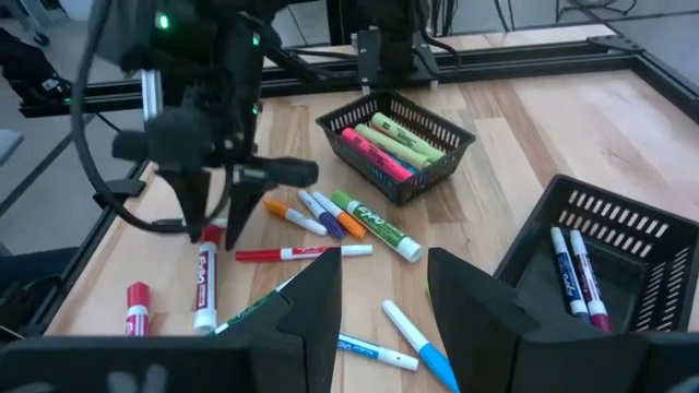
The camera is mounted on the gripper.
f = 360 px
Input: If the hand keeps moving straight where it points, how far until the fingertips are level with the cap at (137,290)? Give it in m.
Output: 0.176m.
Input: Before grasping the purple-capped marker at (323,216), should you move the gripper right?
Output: No.
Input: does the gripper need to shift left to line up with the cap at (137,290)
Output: Yes.
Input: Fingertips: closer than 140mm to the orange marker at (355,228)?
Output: No.
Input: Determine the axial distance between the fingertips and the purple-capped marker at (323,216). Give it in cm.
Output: 24.8cm.
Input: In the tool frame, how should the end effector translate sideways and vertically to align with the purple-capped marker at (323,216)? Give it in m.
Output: 0.040m left and 0.092m down.
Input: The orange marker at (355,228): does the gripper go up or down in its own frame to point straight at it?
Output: Down.
